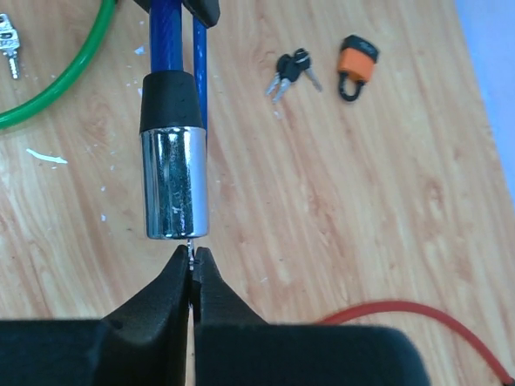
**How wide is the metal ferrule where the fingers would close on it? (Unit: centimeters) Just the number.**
2.2

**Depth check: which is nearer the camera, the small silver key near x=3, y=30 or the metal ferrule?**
metal ferrule

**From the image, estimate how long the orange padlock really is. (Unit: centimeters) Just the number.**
7.2

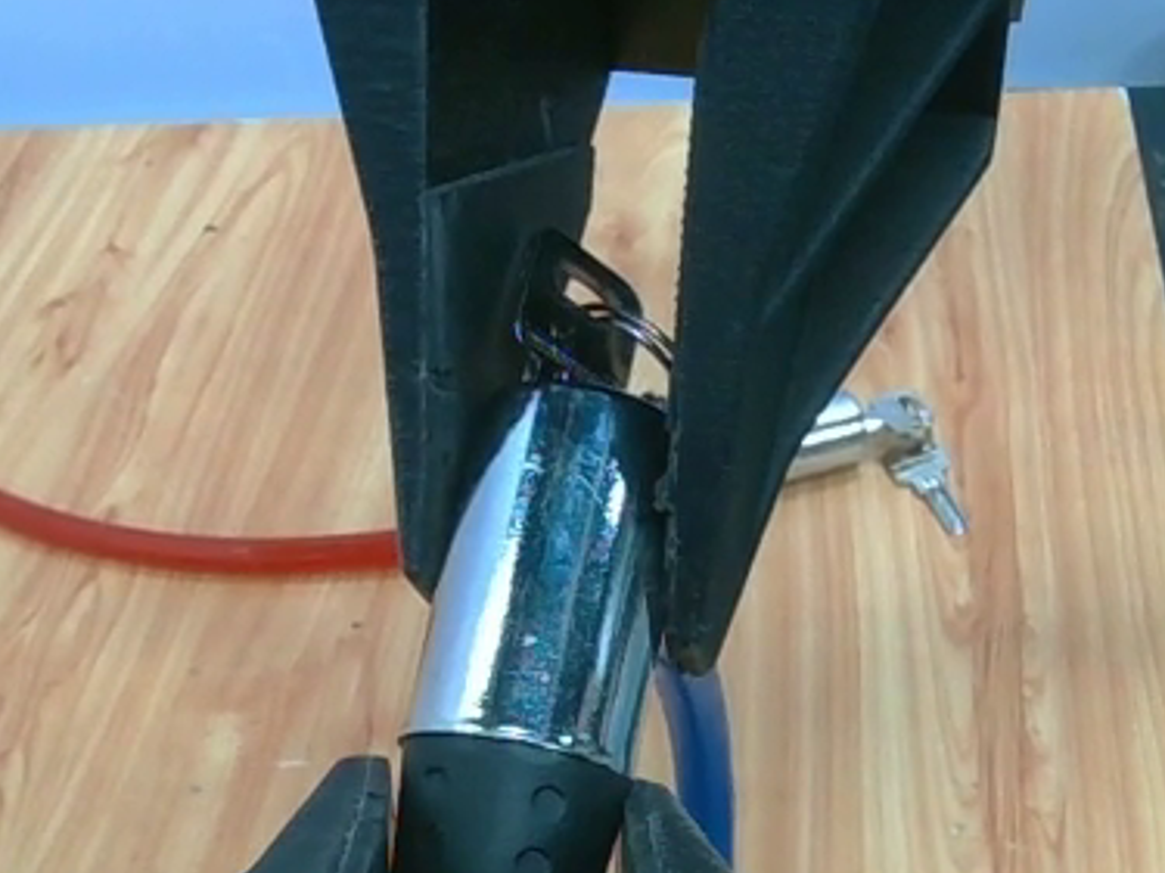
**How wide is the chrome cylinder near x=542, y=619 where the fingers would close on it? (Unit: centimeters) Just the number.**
2.1

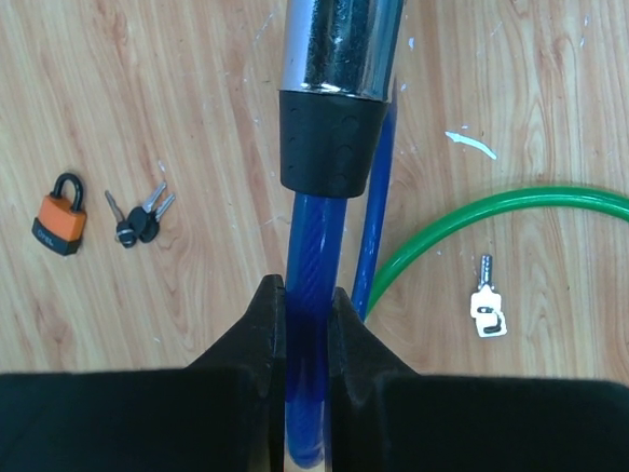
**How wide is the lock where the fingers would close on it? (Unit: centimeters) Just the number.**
4.3

